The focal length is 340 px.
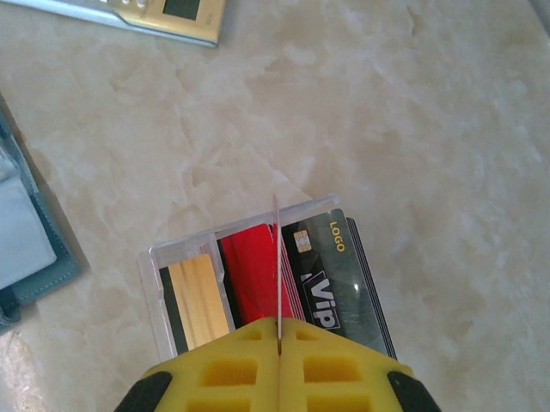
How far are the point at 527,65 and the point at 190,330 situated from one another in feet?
1.108

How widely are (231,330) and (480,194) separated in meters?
0.213

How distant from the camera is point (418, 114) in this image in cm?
26.2

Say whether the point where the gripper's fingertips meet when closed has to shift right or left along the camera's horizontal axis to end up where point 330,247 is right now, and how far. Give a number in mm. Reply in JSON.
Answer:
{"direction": "right", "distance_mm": 27}

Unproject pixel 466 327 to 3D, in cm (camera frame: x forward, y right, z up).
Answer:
(23.9, 13.6, -8.4)

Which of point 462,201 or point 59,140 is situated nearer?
point 59,140

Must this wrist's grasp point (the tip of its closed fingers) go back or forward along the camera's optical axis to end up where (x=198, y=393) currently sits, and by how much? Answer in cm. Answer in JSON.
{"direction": "back", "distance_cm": 3.5}

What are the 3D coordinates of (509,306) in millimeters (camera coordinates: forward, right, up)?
(246, 172, -72)

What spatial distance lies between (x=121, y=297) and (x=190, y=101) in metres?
0.139

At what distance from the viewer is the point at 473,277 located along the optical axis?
246 millimetres

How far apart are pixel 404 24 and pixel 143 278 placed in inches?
10.96

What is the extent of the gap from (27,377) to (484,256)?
0.312m

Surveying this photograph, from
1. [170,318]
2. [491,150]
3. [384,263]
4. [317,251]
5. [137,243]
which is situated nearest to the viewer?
[317,251]

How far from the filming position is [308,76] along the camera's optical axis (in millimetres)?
254

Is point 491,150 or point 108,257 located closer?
point 108,257

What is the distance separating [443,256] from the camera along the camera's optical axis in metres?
0.245

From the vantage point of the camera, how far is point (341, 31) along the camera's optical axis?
0.265 metres

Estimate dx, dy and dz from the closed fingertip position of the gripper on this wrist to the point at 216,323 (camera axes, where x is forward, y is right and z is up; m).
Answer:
(0.082, -0.031, -0.024)

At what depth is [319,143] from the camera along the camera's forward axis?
0.246 m

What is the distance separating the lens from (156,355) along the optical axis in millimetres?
208

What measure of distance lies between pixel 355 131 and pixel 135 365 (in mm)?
216

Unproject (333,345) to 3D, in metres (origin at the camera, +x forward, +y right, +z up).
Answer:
(0.074, 0.013, -0.030)

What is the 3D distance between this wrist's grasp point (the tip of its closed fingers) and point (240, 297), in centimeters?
8.7

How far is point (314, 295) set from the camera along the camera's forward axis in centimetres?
17.5

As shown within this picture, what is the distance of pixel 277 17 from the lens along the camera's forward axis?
0.849 feet

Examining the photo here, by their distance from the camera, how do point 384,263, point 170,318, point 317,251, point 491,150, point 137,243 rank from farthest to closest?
1. point 491,150
2. point 384,263
3. point 137,243
4. point 170,318
5. point 317,251

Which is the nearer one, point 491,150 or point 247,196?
point 247,196
